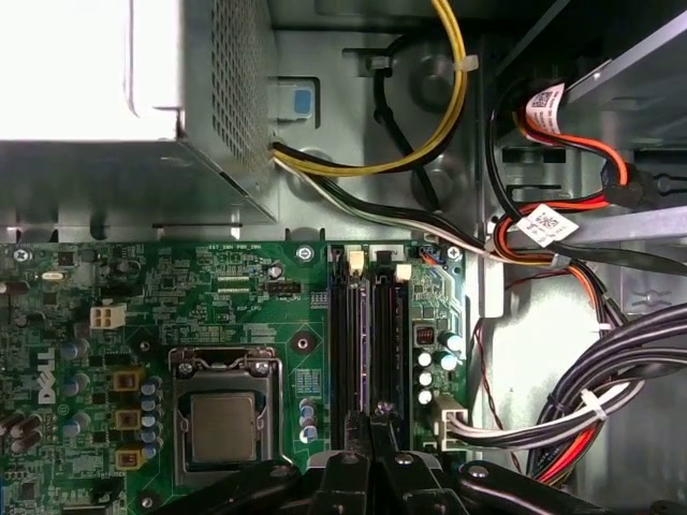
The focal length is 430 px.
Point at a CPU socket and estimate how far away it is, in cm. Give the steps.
Location: (228, 392)
Edge pixels: (174, 418), (281, 412)
Size in pixels = sqrt((281 - 174)**2 + (418 - 412)**2) = 107 px
Actual size ~ 5.0 cm
Distance from the camera = focal length * actual size / size in pixels = 430 * 5.0 / 107 = 20.1 cm
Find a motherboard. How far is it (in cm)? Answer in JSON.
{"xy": [165, 367], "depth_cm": 20.3}
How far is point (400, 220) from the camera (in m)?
0.205
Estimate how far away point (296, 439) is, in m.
0.207
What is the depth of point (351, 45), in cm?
21.8
